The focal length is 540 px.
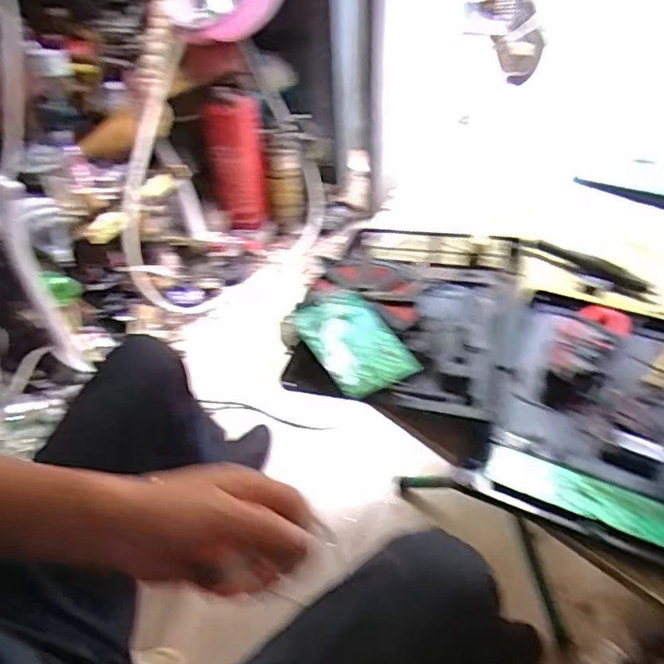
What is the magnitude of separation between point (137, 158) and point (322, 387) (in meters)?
1.094

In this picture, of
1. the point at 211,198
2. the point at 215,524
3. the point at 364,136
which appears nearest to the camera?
the point at 215,524

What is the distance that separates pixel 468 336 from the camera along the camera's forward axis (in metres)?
0.707

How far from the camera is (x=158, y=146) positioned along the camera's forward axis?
1.463 meters

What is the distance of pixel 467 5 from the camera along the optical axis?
7.921 feet

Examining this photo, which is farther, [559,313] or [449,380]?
[559,313]

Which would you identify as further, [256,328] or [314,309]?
[256,328]

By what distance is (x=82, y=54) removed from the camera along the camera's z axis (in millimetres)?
1428

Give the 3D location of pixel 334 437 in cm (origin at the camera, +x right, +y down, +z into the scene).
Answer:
(0.6, 22.7, 115.1)

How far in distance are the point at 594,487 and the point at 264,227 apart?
52.65 inches

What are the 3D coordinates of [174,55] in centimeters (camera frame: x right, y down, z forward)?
(-43.6, -76.5, 151.6)

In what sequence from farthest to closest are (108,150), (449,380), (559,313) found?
(108,150)
(559,313)
(449,380)

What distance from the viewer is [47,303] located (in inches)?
48.25

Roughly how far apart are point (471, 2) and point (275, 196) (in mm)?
1460

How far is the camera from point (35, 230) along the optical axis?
4.061 feet

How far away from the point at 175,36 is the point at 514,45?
1741 mm

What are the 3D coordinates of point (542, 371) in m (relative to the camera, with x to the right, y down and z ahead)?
(0.259, 0.049, 0.670)

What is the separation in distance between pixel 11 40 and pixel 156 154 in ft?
1.281

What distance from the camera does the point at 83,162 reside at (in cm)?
138.8

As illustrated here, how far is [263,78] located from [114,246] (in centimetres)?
74.0

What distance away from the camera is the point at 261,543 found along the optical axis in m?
0.350

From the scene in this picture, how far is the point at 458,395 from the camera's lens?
640 millimetres

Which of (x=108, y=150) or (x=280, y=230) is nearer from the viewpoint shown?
(x=108, y=150)
